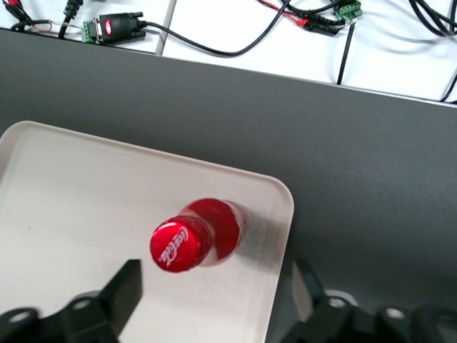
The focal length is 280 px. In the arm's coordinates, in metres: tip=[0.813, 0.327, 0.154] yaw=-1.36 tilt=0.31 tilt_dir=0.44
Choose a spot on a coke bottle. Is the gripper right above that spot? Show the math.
Coke bottle: at (194, 239)
Where the gripper would land: (221, 258)
Gap right in the image ≈ -0.008 m
Gap up in the image ≈ 0.016 m
Image right, in the arm's axes = (cos(yaw), sin(yaw)) = (cos(-1.36), sin(-1.36)) = (0.209, -0.978)
Image up, in the arm's axes = (-sin(yaw), cos(yaw)) = (0.978, 0.209)
Move = gap right × image right + gap up × image up = -0.008 × (0.209, -0.978) + 0.016 × (0.978, 0.209) = (0.014, 0.011) m
New position = tip + move = (0.813, 0.327) + (0.014, 0.011) = (0.827, 0.338) m
Length of the move = √(0.014² + 0.011²) = 0.018 m
Lined up (within 0.02 m)? 0.018 < 0.02, so yes
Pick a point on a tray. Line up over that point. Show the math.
Tray: at (86, 193)
Where the gripper would land: (221, 258)
Gap right in the image ≈ -0.183 m
Gap up in the image ≈ 0.061 m
Image right, in the arm's axes = (cos(yaw), sin(yaw)) = (cos(-1.36), sin(-1.36)) = (0.209, -0.978)
Image up, in the arm's axes = (-sin(yaw), cos(yaw)) = (0.978, 0.209)
Move = gap right × image right + gap up × image up = -0.183 × (0.209, -0.978) + 0.061 × (0.978, 0.209) = (0.021, 0.192) m
New position = tip + move = (0.813, 0.327) + (0.021, 0.192) = (0.834, 0.519) m
Length of the move = √(0.021² + 0.192²) = 0.193 m
Lined up to begin with (within 0.02 m)? 0.193 ≥ 0.02, so no
